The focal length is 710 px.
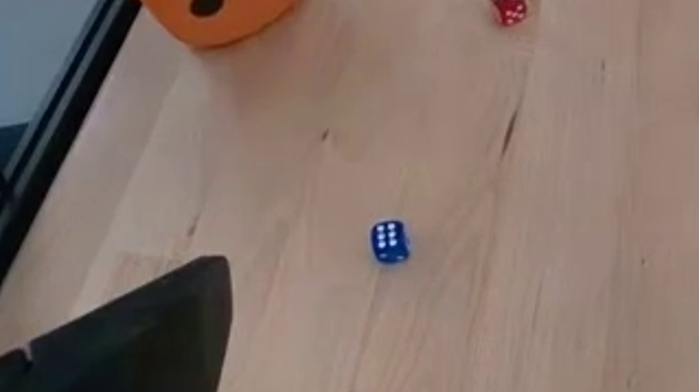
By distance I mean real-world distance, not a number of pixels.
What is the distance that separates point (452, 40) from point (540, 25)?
4.4cm

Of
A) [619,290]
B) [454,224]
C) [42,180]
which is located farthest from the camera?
[42,180]

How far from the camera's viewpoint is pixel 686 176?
0.280 m

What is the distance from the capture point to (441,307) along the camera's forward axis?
0.938 ft

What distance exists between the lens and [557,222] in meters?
0.288

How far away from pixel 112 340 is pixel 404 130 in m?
0.262

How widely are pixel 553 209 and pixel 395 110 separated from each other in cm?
9.2

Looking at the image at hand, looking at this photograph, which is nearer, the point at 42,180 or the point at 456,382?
the point at 456,382

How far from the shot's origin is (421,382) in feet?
0.901

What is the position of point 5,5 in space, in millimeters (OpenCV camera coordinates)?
(-771, -433, 1684)

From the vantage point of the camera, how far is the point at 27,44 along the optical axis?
1590 mm

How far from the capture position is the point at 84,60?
419mm

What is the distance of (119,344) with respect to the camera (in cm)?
8.0

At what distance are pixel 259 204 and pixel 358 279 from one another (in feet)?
0.211

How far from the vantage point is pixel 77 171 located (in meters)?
0.381

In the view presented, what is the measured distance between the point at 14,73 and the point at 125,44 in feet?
4.208

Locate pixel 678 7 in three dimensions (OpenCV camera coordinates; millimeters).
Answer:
(156, -89, 320)

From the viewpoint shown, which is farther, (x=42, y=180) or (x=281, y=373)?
(x=42, y=180)

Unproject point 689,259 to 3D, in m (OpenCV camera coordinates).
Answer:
(0.131, 0.025, 0.264)

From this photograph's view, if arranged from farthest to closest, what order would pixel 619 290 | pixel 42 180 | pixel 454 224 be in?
pixel 42 180, pixel 454 224, pixel 619 290

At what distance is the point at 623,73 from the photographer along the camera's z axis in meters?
0.312

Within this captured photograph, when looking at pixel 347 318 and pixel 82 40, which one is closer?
pixel 347 318

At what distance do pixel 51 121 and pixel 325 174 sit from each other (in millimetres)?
166
